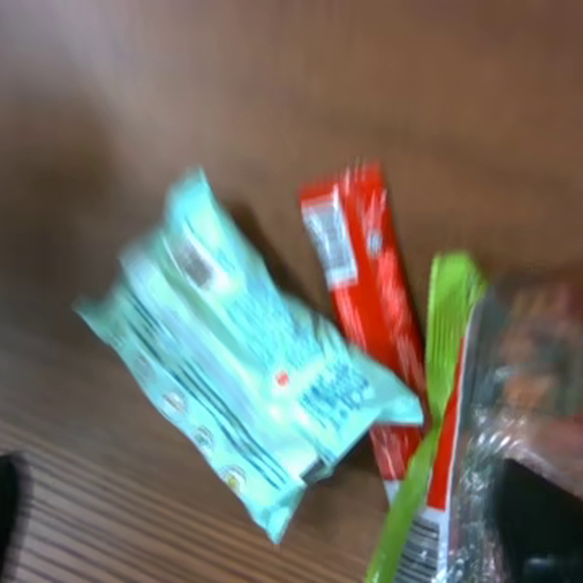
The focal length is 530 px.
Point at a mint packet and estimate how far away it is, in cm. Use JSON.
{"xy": [246, 366], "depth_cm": 20.3}
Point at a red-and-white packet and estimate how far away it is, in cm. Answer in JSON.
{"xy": [347, 217], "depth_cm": 21.4}
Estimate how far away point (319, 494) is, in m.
0.23
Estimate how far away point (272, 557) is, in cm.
23.1
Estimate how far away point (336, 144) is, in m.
0.22
